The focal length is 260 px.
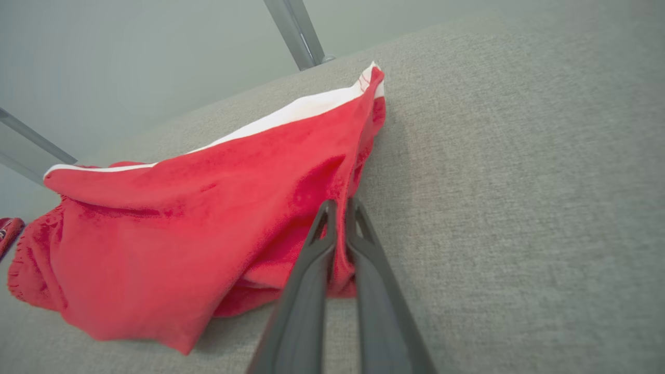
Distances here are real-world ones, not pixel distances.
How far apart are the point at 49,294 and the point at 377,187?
9.56 inches

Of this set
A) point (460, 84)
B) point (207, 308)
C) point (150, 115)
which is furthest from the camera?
point (150, 115)

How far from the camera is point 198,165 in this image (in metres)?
0.177

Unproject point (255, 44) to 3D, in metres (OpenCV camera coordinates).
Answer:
(-0.180, -0.328, 0.598)

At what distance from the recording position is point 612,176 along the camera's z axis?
0.107 meters

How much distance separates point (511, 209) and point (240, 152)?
0.158 m

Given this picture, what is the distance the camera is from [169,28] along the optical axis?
0.577 metres

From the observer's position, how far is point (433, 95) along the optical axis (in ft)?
0.587

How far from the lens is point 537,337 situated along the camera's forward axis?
0.086 m

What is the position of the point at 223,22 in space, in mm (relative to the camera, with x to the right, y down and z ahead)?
(-242, -362, 564)

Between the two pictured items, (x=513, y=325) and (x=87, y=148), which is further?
(x=87, y=148)

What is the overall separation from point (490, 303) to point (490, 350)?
16mm

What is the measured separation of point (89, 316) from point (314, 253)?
0.534 ft

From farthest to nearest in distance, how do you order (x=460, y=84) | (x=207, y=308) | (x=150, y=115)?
1. (x=150, y=115)
2. (x=460, y=84)
3. (x=207, y=308)

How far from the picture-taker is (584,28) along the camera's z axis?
17.2 centimetres

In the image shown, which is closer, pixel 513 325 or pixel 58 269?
pixel 513 325

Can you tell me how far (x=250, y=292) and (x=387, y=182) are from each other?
3.64 inches

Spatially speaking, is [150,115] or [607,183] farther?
[150,115]

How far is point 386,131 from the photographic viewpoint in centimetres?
17.3

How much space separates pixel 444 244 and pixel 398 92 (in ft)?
0.417

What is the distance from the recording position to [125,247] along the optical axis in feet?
0.512

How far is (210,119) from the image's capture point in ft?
1.016

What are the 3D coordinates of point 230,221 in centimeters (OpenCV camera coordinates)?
(-5.8, 2.1, 14.6)
